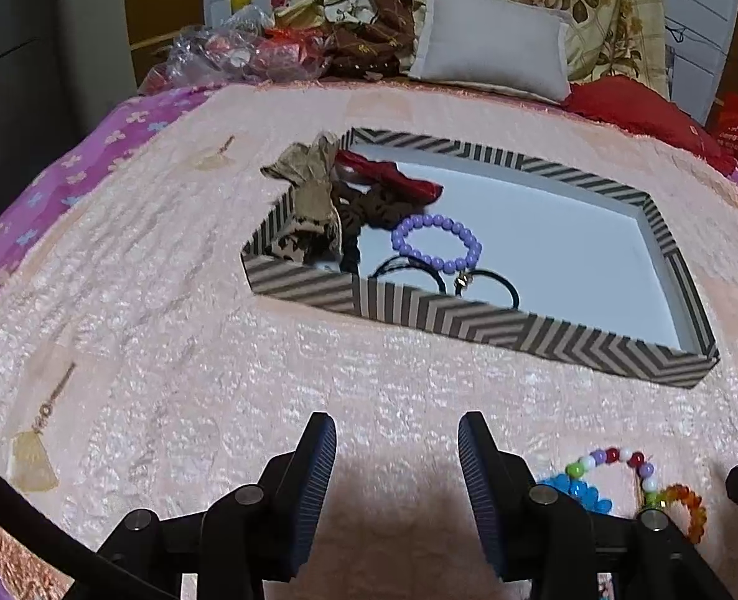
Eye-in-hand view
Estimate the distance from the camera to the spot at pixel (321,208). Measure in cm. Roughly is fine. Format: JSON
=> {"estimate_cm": 25}
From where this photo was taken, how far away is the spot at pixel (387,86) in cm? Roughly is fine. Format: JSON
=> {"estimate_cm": 62}
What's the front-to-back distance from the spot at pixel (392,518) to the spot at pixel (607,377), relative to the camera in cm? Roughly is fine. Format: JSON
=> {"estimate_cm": 5}
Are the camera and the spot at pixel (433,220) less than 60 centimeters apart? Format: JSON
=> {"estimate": true}
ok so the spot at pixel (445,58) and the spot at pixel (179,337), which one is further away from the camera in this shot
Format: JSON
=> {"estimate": "spot at pixel (445,58)"}
